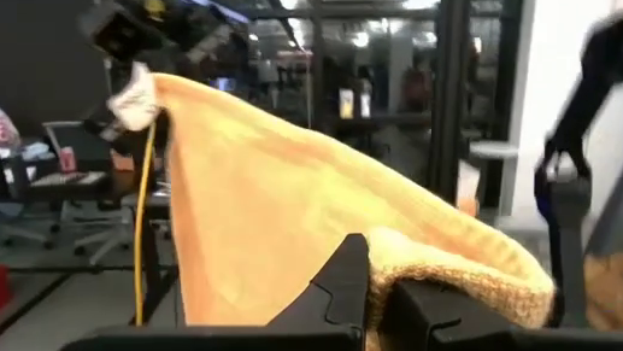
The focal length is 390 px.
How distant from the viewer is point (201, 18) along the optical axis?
40.7cm

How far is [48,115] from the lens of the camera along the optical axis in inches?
107.00

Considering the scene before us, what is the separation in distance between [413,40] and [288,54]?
1.062 m

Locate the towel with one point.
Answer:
(434, 259)

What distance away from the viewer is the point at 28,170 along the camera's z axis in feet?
6.552

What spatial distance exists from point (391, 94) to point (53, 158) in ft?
8.154

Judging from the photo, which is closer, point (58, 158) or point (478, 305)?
point (478, 305)

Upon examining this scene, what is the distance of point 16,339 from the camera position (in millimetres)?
2062

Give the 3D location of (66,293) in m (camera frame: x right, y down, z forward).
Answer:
(-1.522, 0.738, 2.462)

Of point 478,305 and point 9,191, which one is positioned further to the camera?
point 9,191

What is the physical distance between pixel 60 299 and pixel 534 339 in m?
2.912

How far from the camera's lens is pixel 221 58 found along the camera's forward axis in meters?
0.398

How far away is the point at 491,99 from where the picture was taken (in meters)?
3.179

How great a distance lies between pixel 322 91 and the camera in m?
3.334

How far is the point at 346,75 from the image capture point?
10.932ft

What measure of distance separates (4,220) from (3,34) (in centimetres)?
145.2

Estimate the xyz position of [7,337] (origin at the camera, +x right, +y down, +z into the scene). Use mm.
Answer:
(-1596, 851, 2084)
